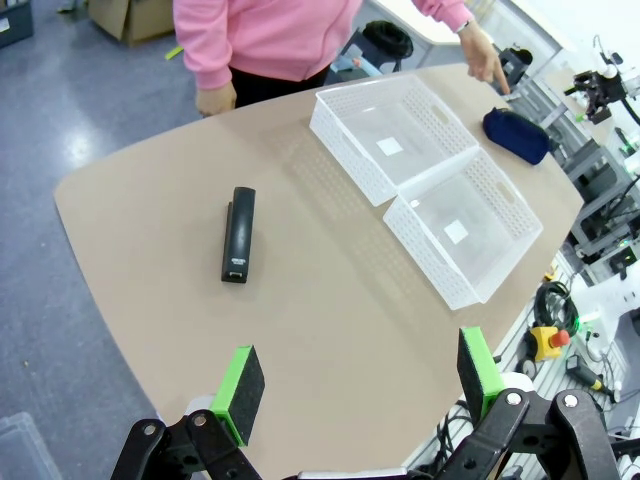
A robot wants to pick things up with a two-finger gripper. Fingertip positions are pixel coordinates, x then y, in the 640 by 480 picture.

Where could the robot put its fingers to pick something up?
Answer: [[217, 234], [256, 239]]

